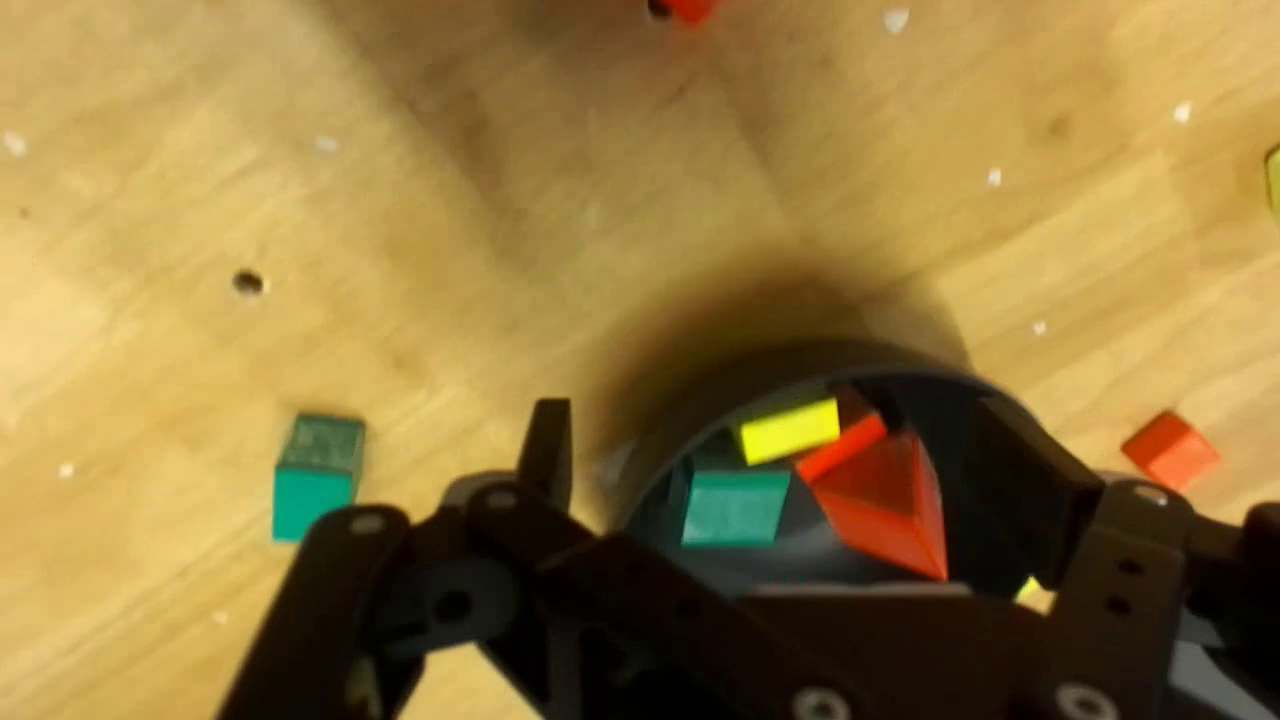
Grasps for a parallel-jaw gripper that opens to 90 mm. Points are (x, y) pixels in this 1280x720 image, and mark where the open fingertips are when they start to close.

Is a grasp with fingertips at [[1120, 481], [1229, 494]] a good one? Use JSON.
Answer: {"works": false, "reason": "misses"}

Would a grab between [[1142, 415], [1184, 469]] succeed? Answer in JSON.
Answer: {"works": true}

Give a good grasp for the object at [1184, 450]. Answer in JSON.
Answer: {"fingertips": [[1125, 476], [1206, 406]]}

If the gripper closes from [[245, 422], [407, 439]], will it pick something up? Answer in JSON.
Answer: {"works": true}

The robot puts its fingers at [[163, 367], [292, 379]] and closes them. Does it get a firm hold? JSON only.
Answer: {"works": false, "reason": "misses"}

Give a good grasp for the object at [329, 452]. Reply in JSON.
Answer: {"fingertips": [[256, 455], [391, 468]]}

